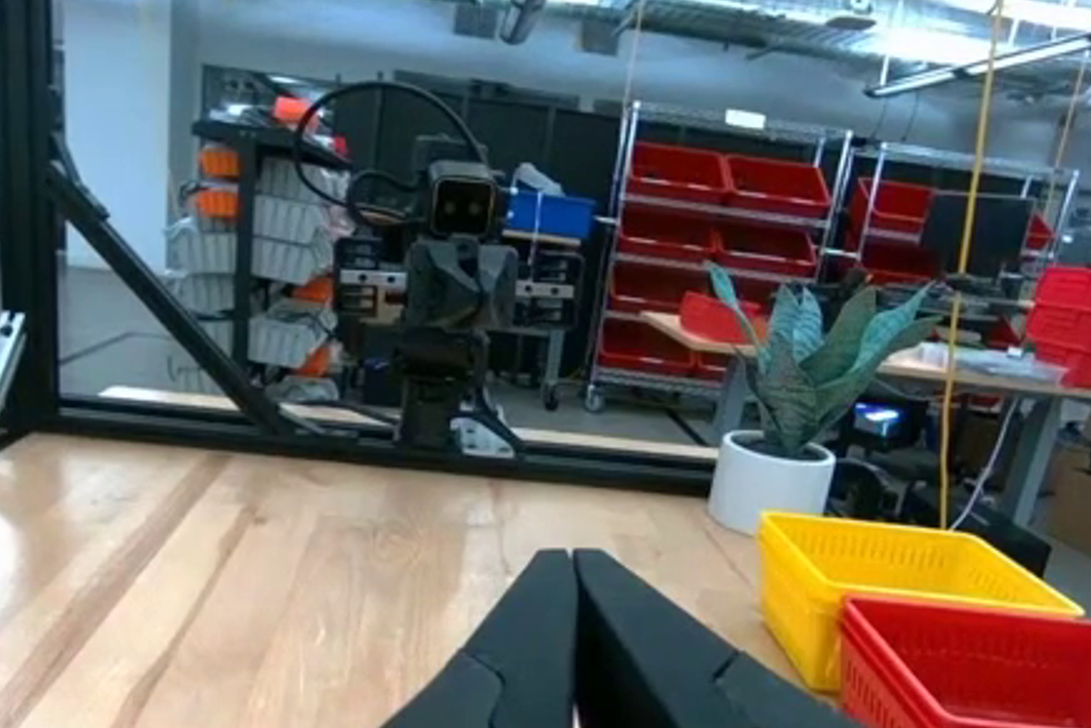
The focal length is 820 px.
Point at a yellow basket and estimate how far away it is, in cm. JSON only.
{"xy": [816, 571], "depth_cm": 44.9}
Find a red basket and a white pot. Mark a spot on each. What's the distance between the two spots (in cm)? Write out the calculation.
Red basket: pixel (967, 679), depth ≈ 43.0 cm
White pot: pixel (761, 484), depth ≈ 68.5 cm
Gap across the image ≈ 9.5 cm
Depth gap = 68.5 − 43.0 = 25.5 cm
Distance = √(gap across the image² + depth gap²) = √(9.5² + 25.5²) = 27.2 cm
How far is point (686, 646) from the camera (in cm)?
7.6
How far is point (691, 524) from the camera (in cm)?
70.6
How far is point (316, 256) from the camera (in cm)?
267.5
